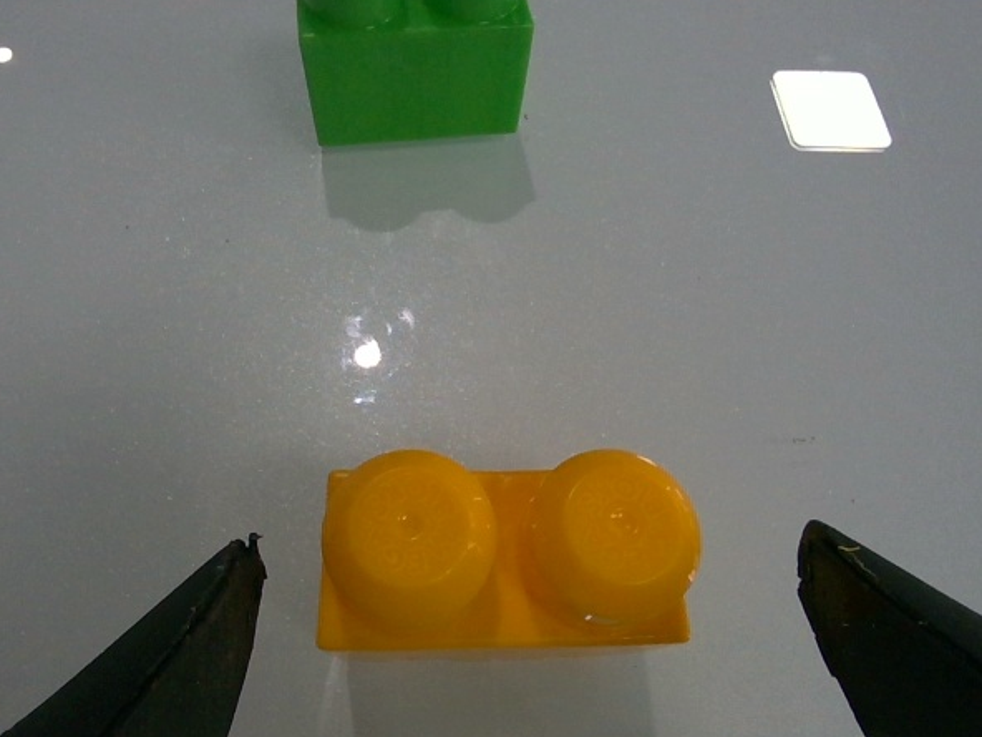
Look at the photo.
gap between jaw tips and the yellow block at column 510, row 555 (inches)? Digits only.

0.3

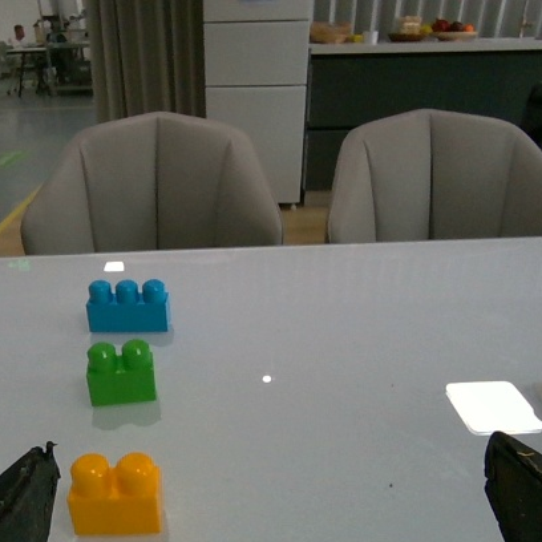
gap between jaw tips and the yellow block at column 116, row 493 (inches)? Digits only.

11.5

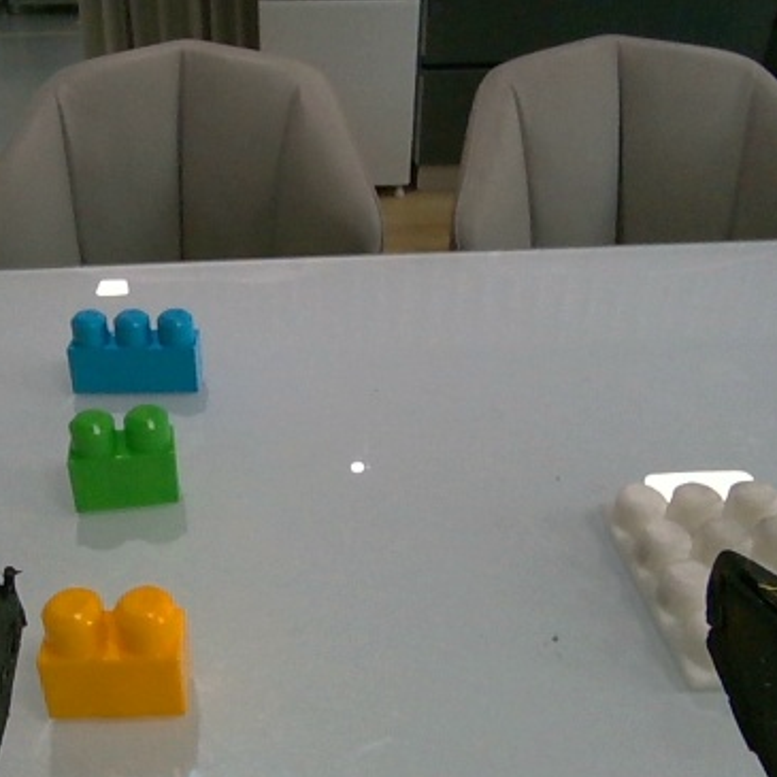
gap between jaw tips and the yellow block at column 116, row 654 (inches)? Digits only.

11.5

